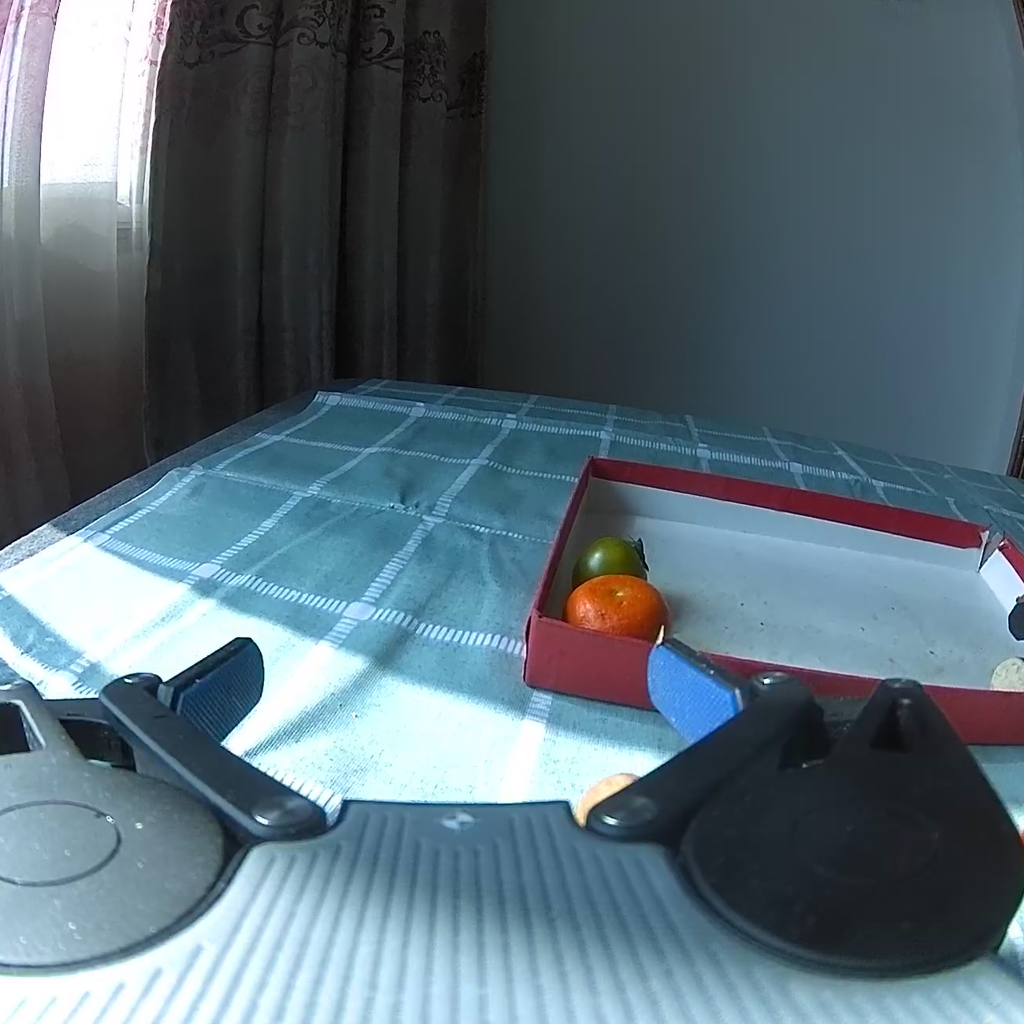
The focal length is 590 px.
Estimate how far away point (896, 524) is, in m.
0.316
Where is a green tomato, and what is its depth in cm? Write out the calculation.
Location: (614, 556)
Opposite edges: (575, 564), (644, 555)
Apparent size = √((644 - 575)² + (564 - 555)²) = 70 px
Actual size ≈ 3.3 cm
Distance from the camera = focal length · actual size / apparent size = 590 · 3.3 / 70 = 27.8 cm
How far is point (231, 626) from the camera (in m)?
0.245
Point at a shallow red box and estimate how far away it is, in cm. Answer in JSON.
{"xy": [836, 591], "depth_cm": 28.4}
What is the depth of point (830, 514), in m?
0.331
